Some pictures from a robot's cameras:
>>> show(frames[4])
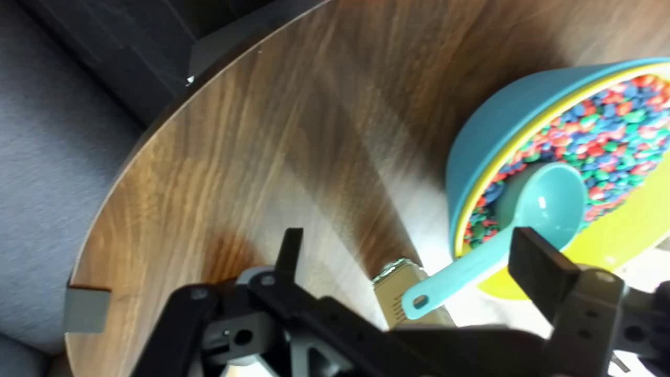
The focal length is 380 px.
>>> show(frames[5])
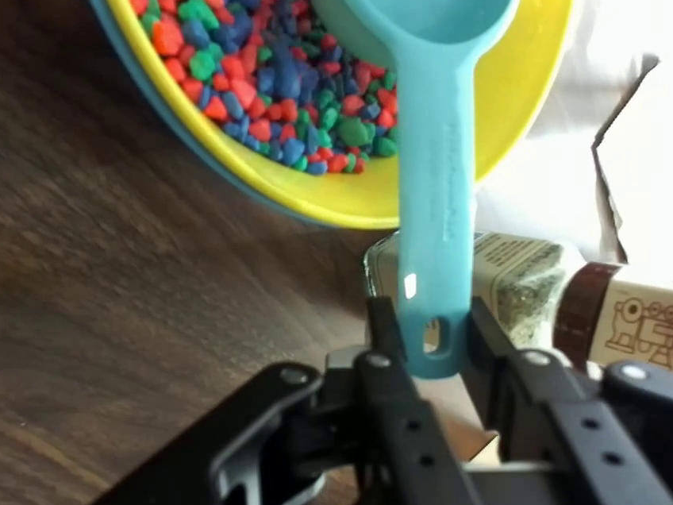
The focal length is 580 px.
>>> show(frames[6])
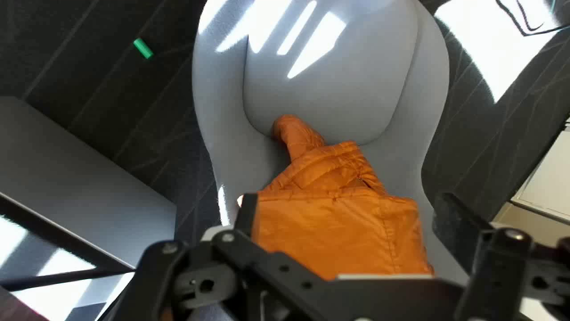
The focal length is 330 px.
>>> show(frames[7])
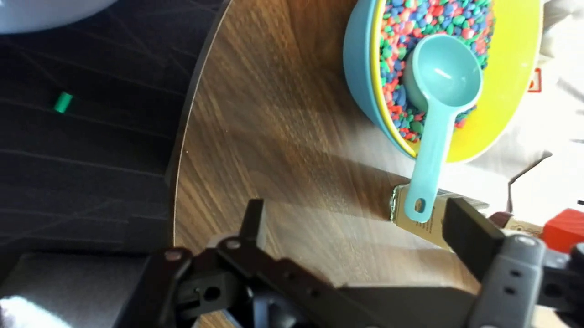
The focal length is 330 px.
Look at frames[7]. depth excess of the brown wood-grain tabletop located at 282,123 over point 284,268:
17 centimetres
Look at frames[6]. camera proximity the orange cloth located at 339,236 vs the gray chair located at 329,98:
The orange cloth
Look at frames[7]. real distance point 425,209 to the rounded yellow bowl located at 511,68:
16 centimetres
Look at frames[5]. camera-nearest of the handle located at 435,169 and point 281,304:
The handle located at 435,169
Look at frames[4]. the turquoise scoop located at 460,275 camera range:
22 centimetres
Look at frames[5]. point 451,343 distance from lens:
15 centimetres
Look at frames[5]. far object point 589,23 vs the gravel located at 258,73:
Point 589,23
